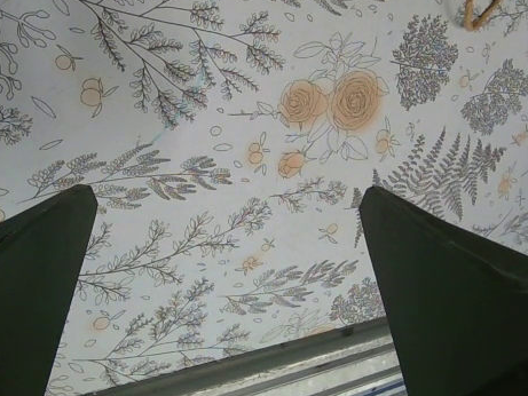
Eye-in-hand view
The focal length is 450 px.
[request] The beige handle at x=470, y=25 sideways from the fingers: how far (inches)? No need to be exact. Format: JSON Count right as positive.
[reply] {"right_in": 6}
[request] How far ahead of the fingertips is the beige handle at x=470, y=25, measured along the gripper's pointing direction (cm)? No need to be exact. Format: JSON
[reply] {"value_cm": 17}
